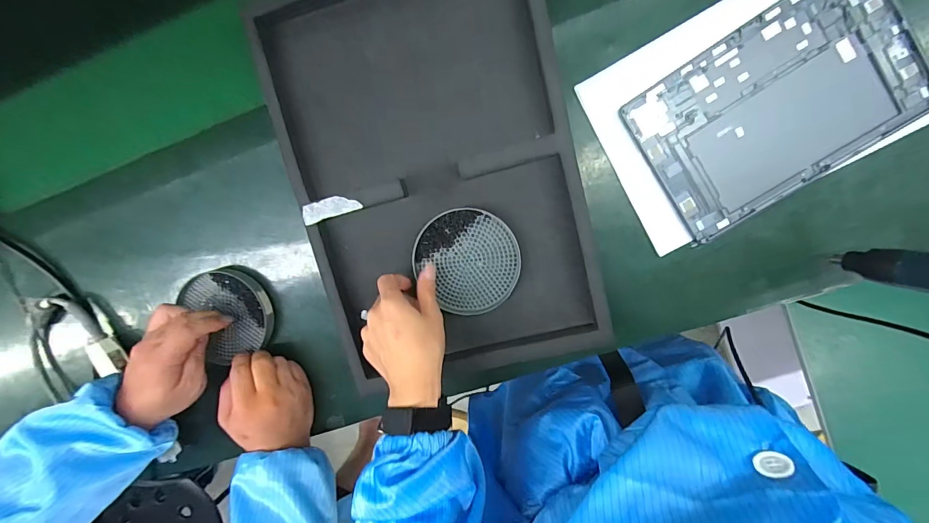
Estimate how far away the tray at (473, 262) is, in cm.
42.4
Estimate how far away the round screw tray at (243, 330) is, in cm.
47.0
